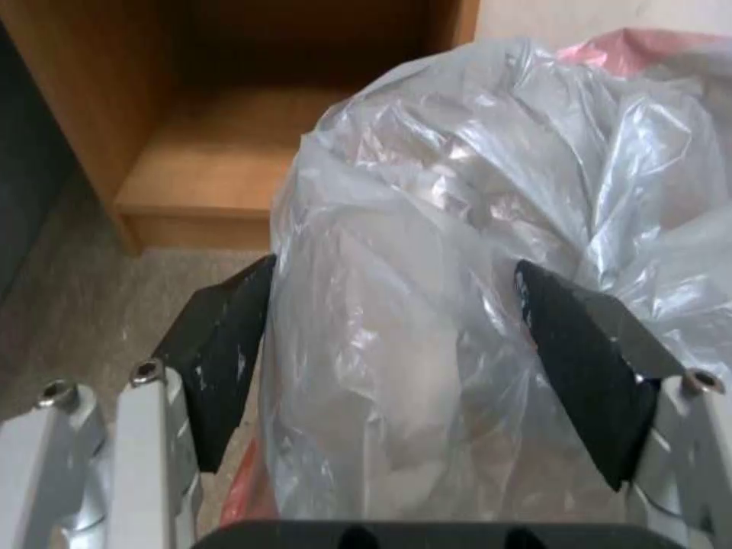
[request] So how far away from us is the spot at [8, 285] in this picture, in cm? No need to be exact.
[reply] 44 centimetres
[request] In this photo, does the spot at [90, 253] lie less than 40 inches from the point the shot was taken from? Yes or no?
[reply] yes
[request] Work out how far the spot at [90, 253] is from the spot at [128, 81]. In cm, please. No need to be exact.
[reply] 17 centimetres
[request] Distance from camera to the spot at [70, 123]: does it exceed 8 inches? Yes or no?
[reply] yes
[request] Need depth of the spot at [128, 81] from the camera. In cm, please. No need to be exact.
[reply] 44 centimetres
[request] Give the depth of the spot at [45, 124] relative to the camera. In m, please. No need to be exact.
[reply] 0.47 metres
